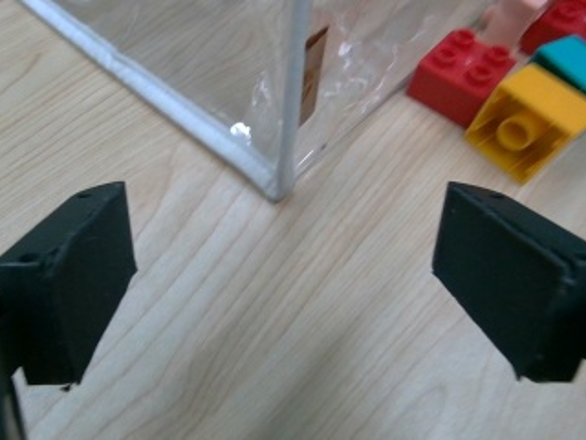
Prompt: Would the yellow brick make it through a 0.05 meters-wide passage? Yes or no?
Response: yes

Prompt: Give me the depth of the yellow brick. A rough figure will do.
Response: 0.15 meters

